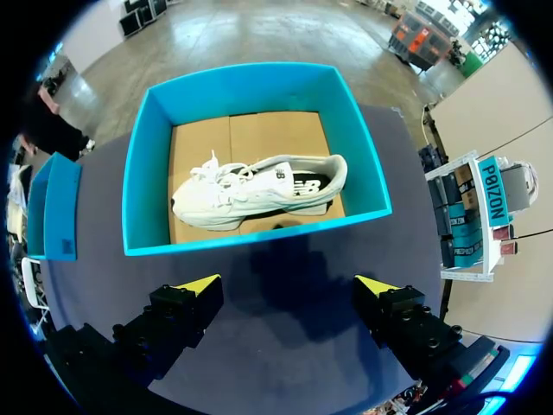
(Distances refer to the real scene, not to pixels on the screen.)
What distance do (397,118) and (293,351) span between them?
2.292ft

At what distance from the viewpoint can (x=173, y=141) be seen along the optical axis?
0.327 metres

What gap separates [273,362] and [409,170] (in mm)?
586

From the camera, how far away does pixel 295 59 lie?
1467 millimetres

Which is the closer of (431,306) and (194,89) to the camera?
(194,89)

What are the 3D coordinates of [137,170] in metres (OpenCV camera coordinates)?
(-0.235, -0.065, 0.205)

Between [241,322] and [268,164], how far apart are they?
0.290 m

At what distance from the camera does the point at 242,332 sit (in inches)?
11.55

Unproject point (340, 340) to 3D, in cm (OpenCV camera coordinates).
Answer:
(11.2, 28.0, 31.6)

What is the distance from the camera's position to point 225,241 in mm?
187

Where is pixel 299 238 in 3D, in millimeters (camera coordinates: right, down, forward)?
(20, 48, 342)

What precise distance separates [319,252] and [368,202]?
13.6 cm

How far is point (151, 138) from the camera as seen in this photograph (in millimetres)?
244

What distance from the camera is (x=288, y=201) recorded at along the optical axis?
0.245 meters

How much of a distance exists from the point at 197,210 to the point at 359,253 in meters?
0.319

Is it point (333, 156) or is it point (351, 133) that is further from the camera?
point (351, 133)

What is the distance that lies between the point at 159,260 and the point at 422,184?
0.691 metres

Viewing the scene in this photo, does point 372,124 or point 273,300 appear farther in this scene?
point 372,124

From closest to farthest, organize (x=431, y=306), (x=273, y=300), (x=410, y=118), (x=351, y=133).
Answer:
(x=351, y=133) → (x=273, y=300) → (x=431, y=306) → (x=410, y=118)

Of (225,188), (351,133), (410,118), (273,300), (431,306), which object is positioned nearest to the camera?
(225,188)

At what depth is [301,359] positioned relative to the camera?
297mm

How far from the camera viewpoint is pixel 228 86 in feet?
0.894

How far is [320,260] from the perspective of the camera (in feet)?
1.119
